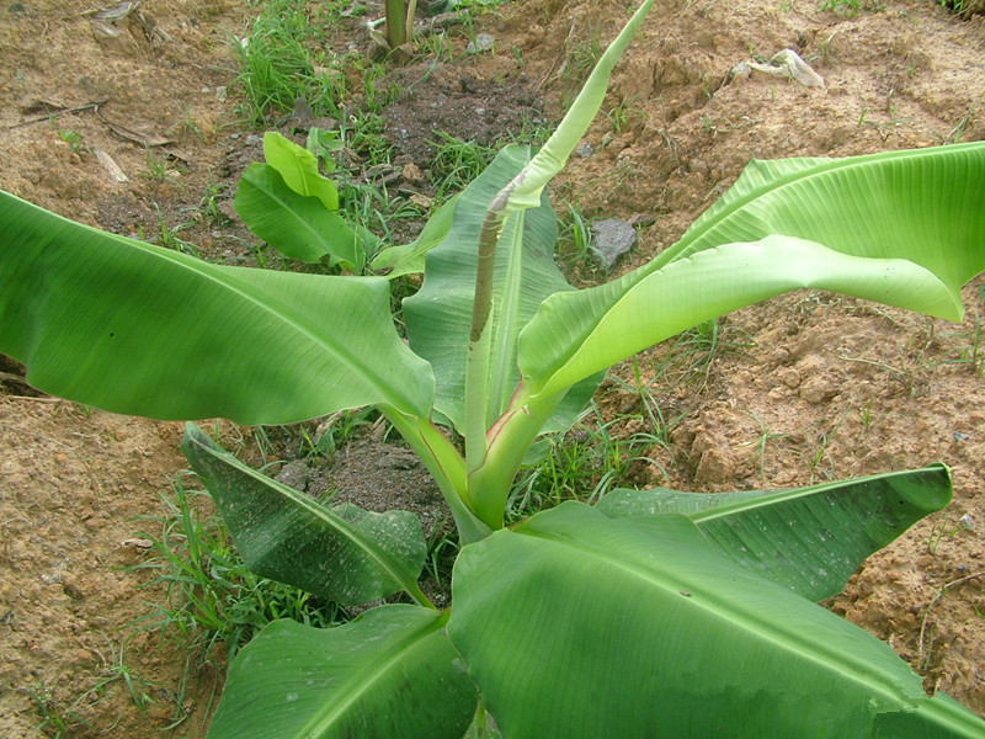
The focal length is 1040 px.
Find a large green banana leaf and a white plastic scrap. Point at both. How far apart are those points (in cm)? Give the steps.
Large green banana leaf: pixel (800, 524), depth ~ 140.0 cm
White plastic scrap: pixel (783, 69), depth ~ 227.4 cm
Difference across the image ~ 89.1 cm
Depth difference = 227.4 - 140.0 = 87.4 cm
Total distance = sqrt(difference across the image**2 + depth difference**2) = sqrt(89.1**2 + 87.4**2) = 124.8 cm
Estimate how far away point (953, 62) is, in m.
2.254
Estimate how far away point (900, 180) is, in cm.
136.1
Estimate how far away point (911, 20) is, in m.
2.378
